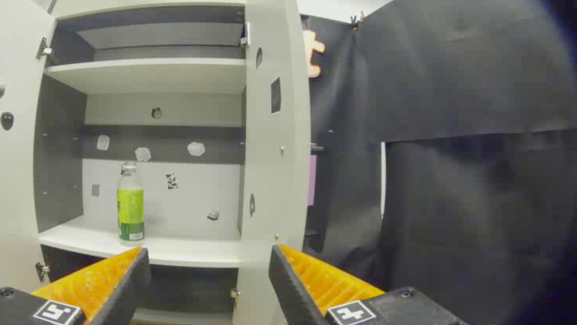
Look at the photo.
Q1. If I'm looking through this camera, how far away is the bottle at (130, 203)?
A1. About 48.3 centimeters.

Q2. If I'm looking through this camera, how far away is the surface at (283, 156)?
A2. About 24.8 centimeters.

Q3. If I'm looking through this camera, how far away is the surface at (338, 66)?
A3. About 109.5 centimeters.

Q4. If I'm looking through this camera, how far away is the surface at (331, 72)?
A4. About 108.7 centimeters.

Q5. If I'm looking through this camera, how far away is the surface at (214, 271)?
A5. About 75.8 centimeters.

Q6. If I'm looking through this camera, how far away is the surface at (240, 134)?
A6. About 78.3 centimeters.

